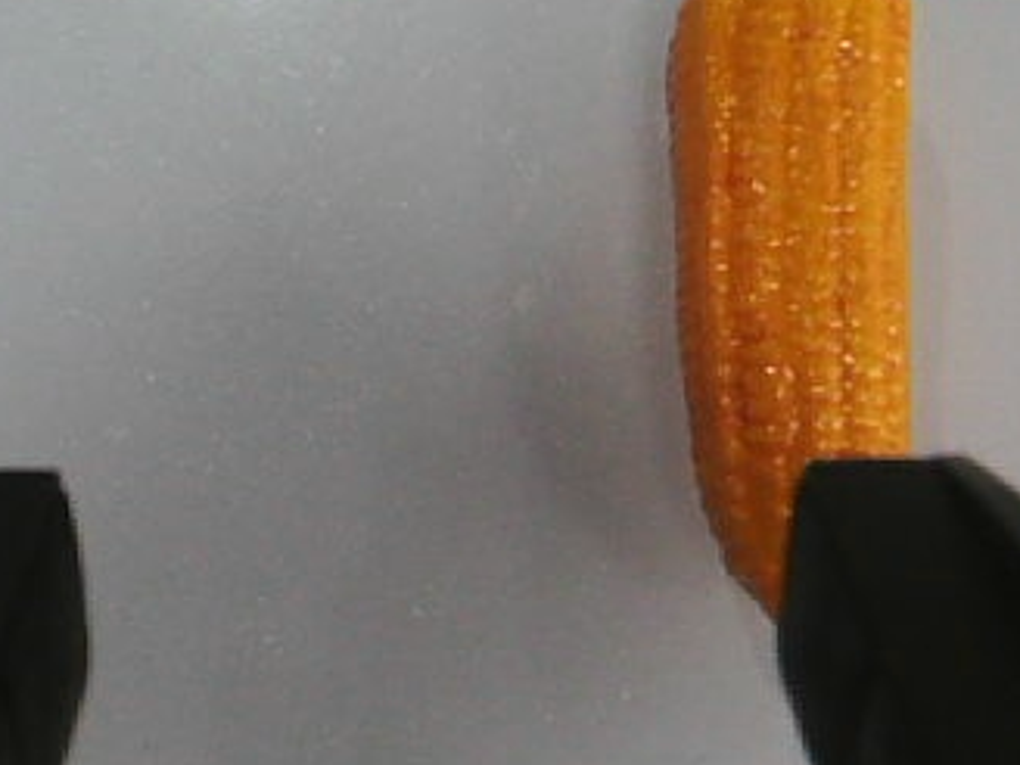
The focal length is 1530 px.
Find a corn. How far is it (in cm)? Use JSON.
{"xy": [791, 48], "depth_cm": 29.0}
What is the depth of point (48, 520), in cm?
10.4
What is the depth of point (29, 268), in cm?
33.7
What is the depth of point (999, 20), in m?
0.33
